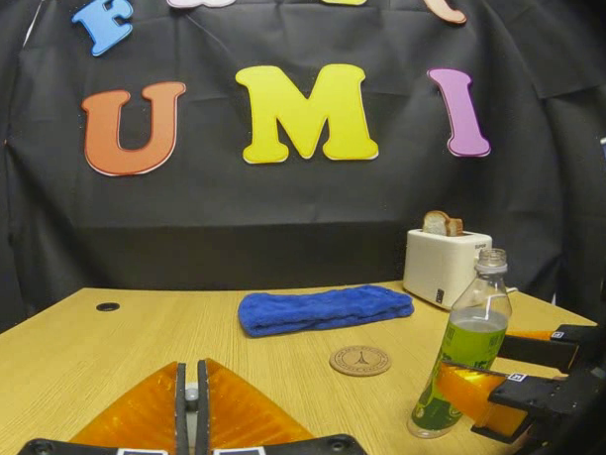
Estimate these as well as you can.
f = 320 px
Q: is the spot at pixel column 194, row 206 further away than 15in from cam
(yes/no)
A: Yes
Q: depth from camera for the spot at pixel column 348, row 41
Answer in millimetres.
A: ~746mm
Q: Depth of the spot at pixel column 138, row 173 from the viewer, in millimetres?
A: ~680mm
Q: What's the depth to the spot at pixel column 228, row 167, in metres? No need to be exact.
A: ~0.71m
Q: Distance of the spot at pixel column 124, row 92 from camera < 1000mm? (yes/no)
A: Yes
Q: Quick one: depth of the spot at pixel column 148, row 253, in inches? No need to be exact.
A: ~27in
